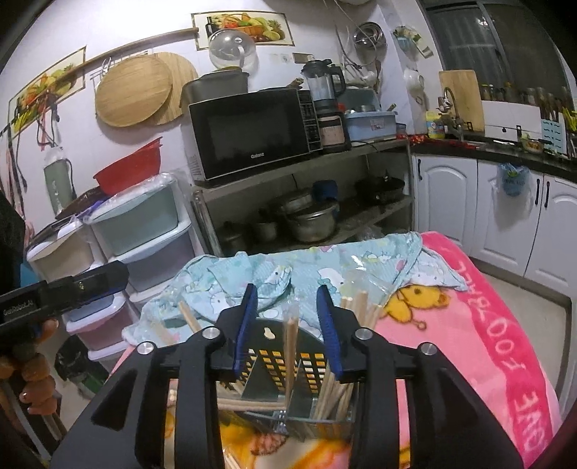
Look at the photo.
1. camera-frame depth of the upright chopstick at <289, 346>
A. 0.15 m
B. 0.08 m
A
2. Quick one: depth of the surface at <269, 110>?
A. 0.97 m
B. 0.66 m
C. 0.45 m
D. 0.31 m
B
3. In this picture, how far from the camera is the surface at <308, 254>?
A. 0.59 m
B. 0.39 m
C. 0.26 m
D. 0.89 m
A
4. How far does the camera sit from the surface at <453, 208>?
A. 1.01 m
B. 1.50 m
A
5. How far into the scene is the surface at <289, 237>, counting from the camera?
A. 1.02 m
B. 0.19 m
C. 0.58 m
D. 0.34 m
A
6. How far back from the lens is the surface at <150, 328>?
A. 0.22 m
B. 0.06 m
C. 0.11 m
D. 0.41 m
D
